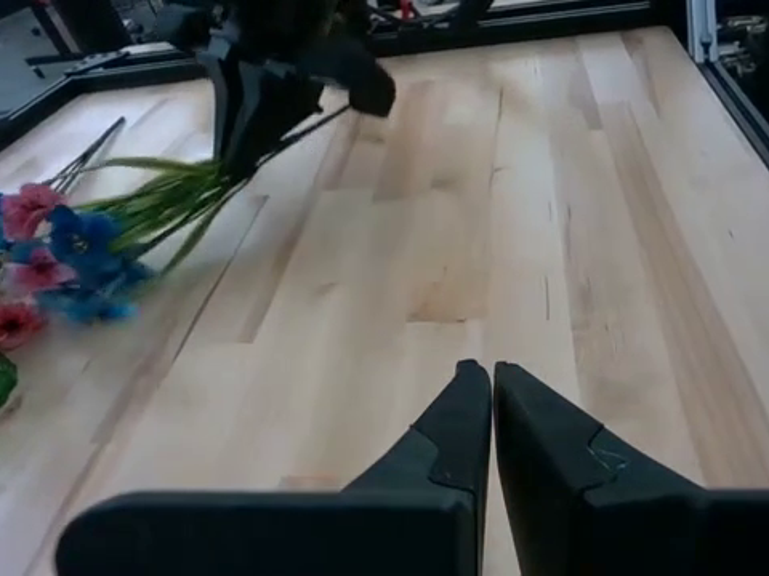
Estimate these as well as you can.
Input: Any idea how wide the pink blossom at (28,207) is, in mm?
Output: approx. 25 mm
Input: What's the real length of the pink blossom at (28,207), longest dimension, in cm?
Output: approx. 3.7 cm
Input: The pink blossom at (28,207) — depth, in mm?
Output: approx. 314 mm
